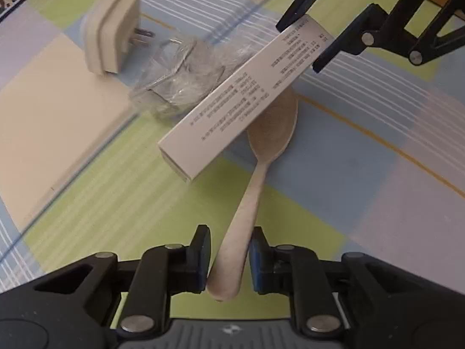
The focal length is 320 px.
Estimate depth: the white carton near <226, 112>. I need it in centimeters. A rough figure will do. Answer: 16
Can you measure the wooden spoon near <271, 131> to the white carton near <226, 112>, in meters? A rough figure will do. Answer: 0.05
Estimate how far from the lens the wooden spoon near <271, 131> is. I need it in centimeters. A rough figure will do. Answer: 20
